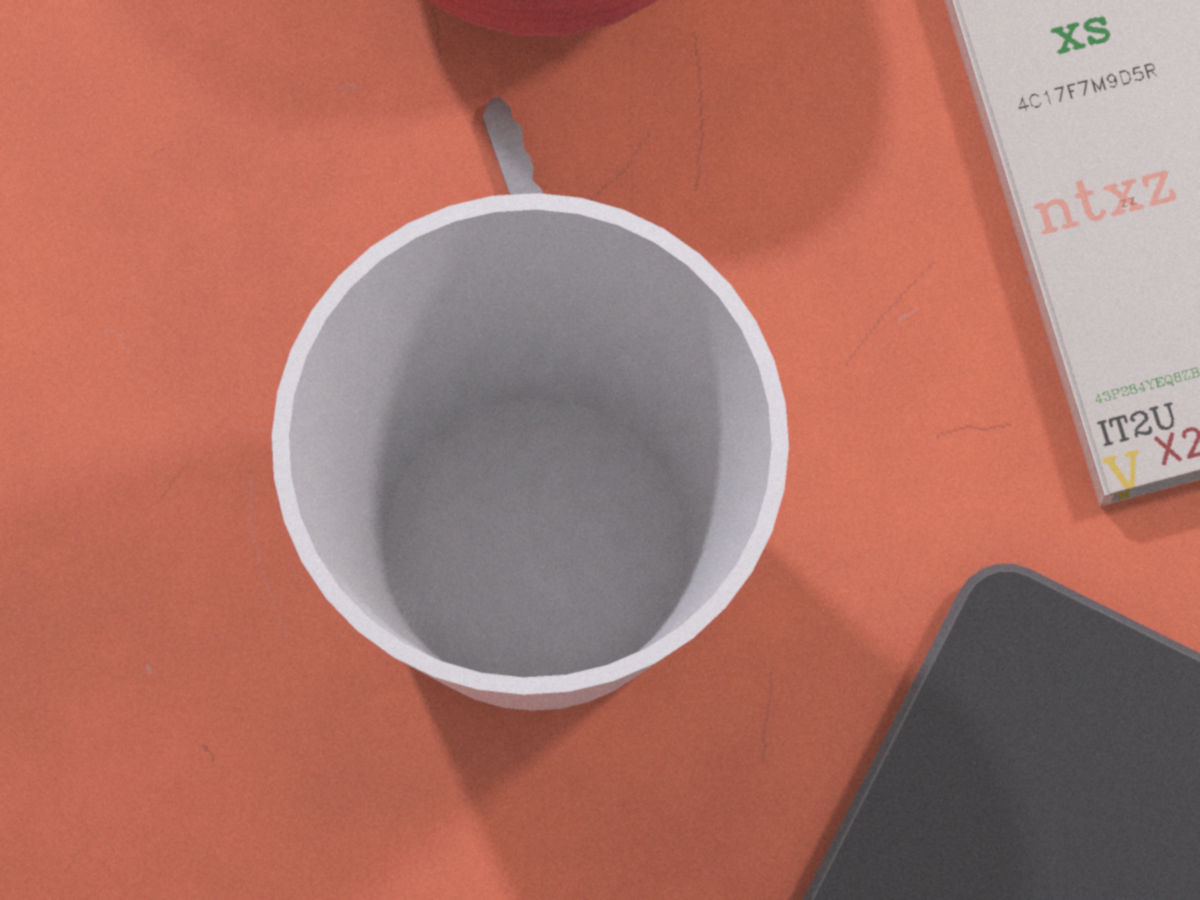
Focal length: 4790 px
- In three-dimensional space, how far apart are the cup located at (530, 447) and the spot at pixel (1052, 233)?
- About 110 mm
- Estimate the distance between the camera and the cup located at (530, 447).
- About 929 mm
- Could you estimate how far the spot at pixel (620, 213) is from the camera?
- About 856 mm
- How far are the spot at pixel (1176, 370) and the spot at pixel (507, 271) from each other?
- About 138 mm
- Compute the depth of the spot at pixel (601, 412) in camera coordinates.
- About 930 mm
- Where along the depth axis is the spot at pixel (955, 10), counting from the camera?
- About 946 mm
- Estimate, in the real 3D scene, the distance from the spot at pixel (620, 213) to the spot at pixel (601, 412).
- About 82 mm
